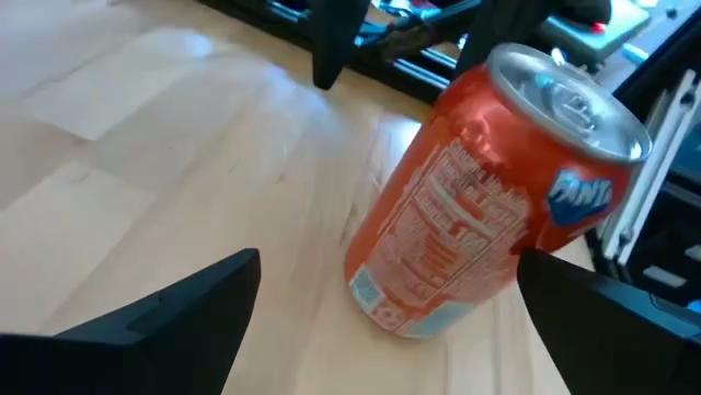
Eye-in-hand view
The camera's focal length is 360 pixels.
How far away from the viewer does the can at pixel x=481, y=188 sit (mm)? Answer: About 107 mm from the camera.
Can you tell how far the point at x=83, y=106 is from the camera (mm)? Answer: Maybe 201 mm.
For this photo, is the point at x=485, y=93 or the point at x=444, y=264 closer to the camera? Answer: The point at x=485, y=93 sits closer.
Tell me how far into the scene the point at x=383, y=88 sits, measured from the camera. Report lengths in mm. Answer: Roughly 329 mm.
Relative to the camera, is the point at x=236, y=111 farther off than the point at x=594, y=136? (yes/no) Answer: Yes.
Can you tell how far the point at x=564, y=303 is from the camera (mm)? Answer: Roughly 84 mm.
